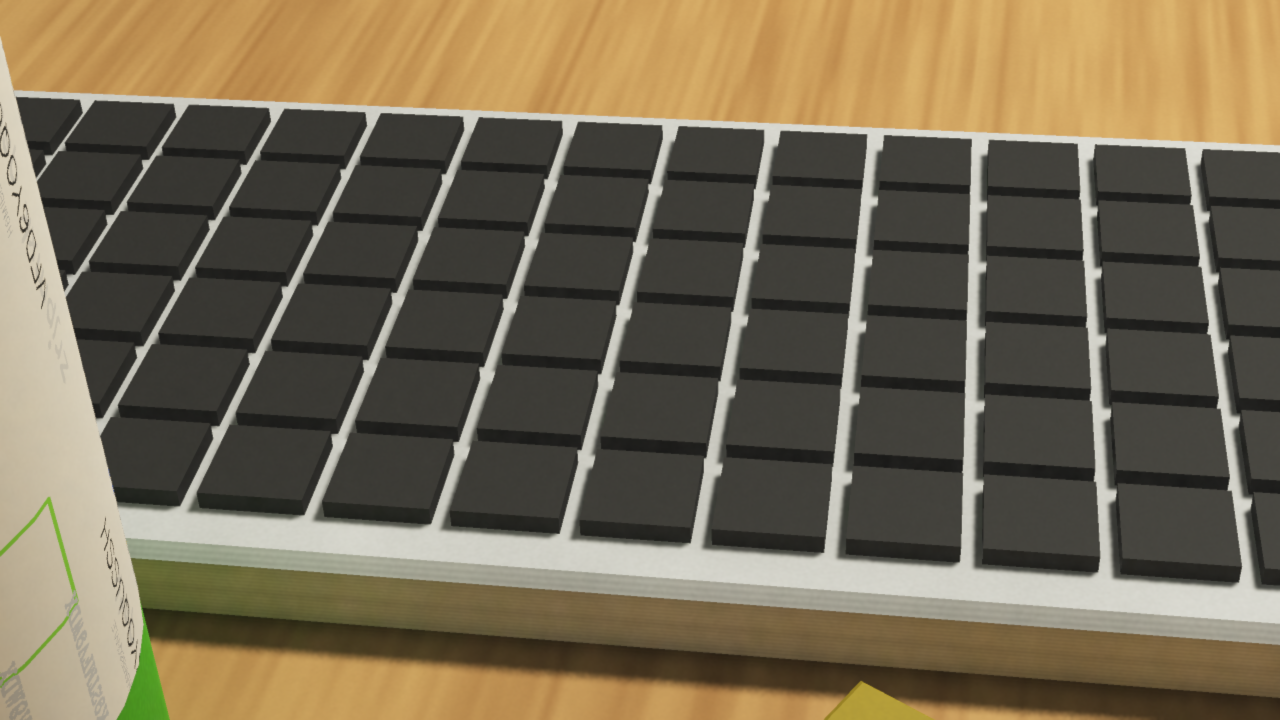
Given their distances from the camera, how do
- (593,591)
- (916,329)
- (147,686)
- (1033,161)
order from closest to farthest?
1. (147,686)
2. (593,591)
3. (916,329)
4. (1033,161)

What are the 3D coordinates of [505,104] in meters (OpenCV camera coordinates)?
(-0.028, -0.053, 0.419)

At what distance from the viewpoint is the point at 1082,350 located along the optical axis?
317 millimetres

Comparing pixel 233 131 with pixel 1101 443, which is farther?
pixel 233 131

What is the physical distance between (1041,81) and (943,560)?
166 millimetres

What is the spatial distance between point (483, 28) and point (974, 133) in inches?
4.86

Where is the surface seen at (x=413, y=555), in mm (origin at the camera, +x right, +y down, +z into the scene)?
(-32, 28, 288)

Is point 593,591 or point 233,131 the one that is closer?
point 593,591

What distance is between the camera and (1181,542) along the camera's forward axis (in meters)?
0.281

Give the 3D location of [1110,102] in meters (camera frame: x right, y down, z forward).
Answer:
(0.096, -0.052, 0.411)

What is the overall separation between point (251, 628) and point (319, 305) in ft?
0.199

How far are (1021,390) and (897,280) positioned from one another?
33mm

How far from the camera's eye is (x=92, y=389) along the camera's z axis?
1.041ft

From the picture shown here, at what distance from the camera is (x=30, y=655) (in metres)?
0.210

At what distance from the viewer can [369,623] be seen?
0.965ft

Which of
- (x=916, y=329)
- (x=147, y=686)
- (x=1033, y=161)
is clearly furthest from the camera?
(x=1033, y=161)

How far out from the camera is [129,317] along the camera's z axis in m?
0.333

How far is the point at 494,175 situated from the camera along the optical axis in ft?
1.195

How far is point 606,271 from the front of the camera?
0.339m

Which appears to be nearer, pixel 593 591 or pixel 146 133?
pixel 593 591

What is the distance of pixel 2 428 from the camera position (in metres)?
0.197

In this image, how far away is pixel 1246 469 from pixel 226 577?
0.490ft

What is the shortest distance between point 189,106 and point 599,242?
9.5cm
